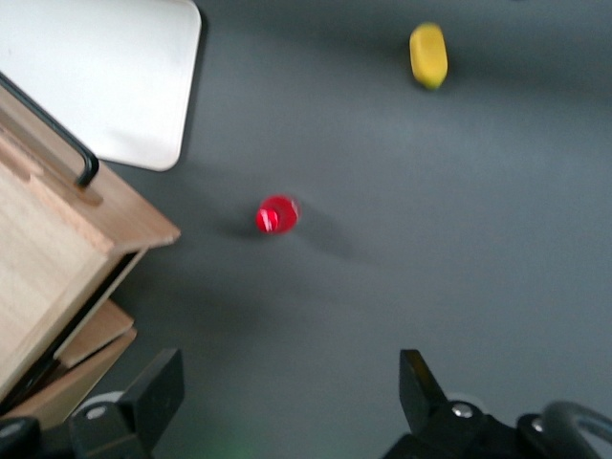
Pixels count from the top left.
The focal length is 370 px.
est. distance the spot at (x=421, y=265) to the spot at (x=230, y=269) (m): 0.318
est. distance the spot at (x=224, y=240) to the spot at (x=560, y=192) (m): 0.551
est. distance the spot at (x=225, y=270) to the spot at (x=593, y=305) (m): 0.614
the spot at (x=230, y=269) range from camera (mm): 623
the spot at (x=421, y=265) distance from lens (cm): 60.8
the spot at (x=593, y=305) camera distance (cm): 60.2
